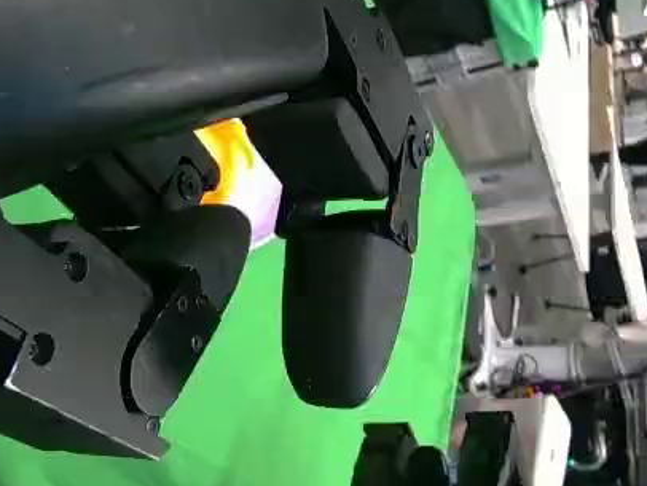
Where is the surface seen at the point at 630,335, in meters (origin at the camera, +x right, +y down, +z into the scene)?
(1.209, 0.366, 2.432)

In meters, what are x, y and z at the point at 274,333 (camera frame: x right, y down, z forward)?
(-0.037, 0.071, 0.490)

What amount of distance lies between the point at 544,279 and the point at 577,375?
1.555 metres

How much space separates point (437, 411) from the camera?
73.3 centimetres

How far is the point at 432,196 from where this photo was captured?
32.13 inches

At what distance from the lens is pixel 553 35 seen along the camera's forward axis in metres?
1.433

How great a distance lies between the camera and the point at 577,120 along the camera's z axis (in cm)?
162.8

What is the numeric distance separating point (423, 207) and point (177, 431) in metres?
0.474

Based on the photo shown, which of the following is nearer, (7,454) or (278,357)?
(7,454)

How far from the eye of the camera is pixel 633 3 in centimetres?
129.3

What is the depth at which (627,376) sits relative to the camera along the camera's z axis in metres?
2.421

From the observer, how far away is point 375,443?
1.114 feet

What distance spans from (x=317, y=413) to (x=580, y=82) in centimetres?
155.4

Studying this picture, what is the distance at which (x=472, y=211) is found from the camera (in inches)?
37.29

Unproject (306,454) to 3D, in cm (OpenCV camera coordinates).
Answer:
(-1.3, 17.1, 50.5)

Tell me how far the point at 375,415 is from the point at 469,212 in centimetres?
42.0

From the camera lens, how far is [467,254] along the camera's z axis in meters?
0.897

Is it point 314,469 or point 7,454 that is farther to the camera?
point 314,469

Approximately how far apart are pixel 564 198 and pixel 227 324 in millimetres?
1105

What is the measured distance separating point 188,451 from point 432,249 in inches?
18.50
